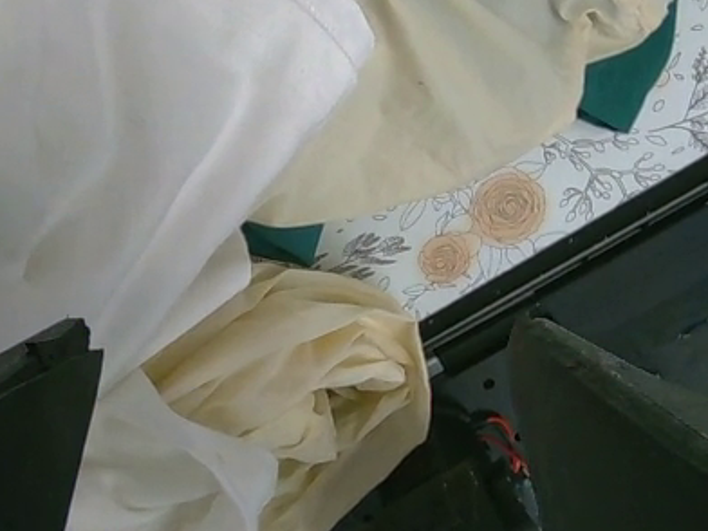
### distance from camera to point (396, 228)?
approximately 14.4 in

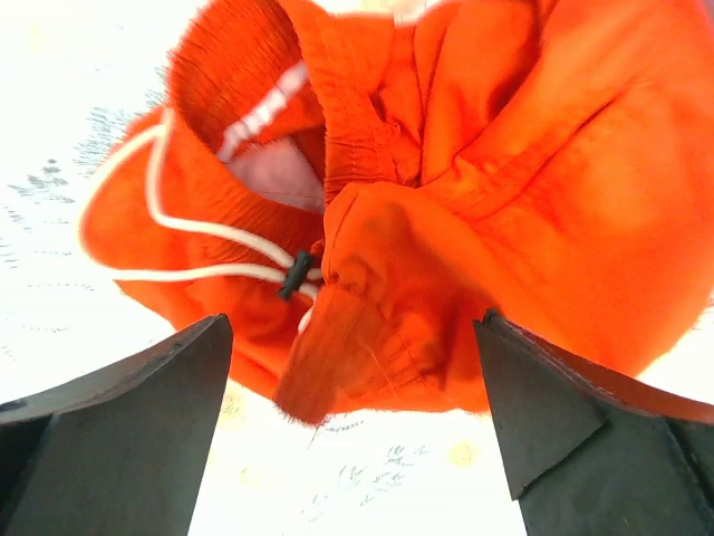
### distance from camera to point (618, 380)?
approximately 3.4 in

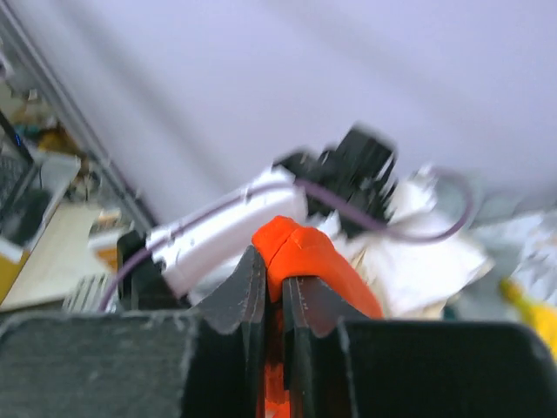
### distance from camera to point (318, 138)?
approximately 27.3 in

